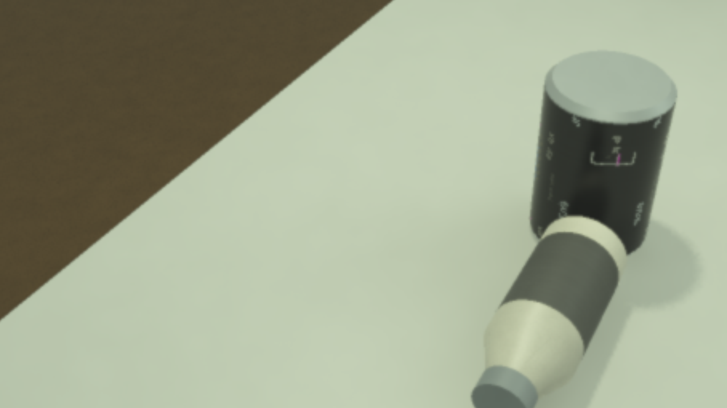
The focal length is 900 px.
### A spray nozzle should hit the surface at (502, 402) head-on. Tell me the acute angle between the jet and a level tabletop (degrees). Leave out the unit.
0

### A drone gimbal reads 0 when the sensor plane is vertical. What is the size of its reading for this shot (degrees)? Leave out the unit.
39

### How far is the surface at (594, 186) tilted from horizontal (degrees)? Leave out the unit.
90

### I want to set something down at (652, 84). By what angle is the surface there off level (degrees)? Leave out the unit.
0

